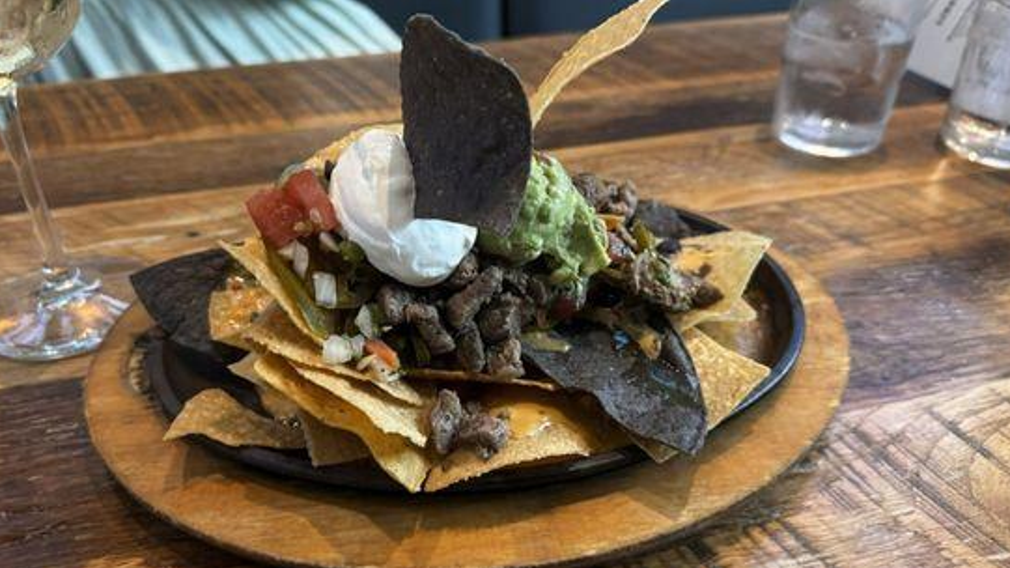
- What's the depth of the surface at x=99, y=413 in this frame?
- approximately 666 millimeters
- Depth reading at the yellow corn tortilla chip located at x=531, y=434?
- approximately 623 millimeters
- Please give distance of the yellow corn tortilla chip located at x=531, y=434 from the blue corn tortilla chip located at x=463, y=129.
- approximately 125 millimeters
